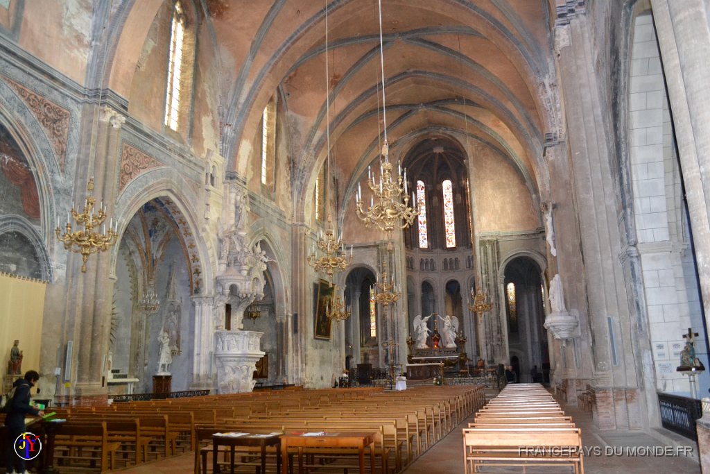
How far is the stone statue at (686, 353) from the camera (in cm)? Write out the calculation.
Opposite edges: (689, 340), (686, 366)
True size ≈ 34.8 cm
Size in the image = √((689 − 686)² + (366 − 340)²) = 26 px
Focal length ≈ 570 px
Distance = focal length × true size ÷ size in the image = 570 × 34.8 ÷ 26 = 762.9 cm
